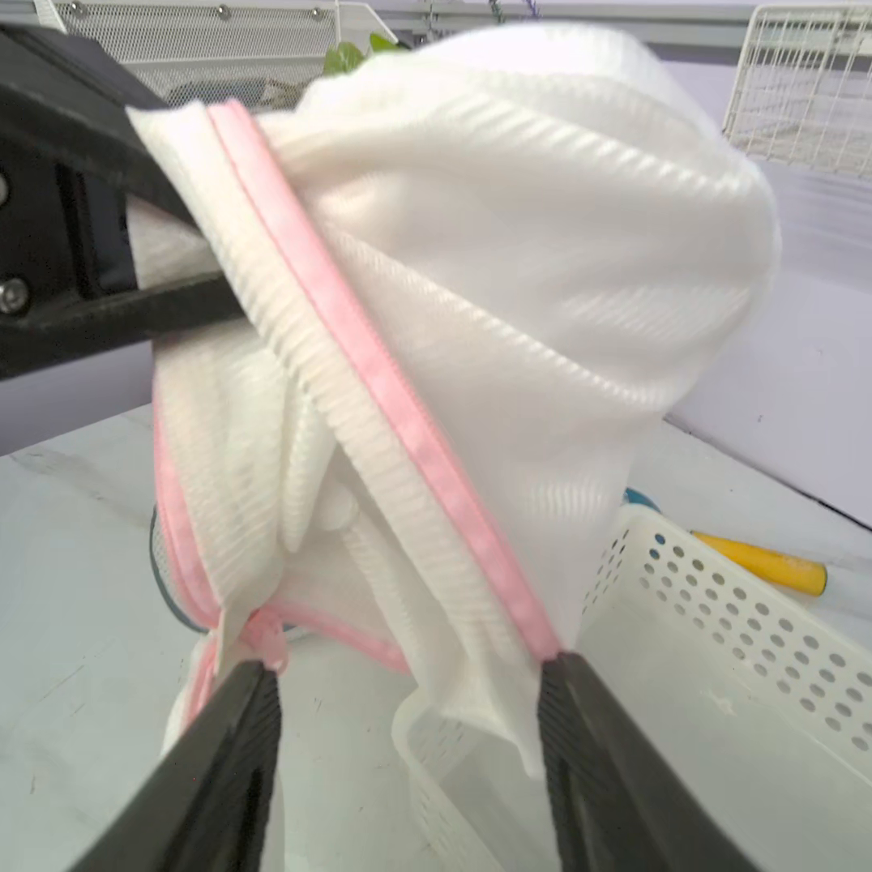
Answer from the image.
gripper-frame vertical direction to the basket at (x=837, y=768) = down
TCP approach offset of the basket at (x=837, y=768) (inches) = 6
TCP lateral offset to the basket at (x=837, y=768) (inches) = 11 right
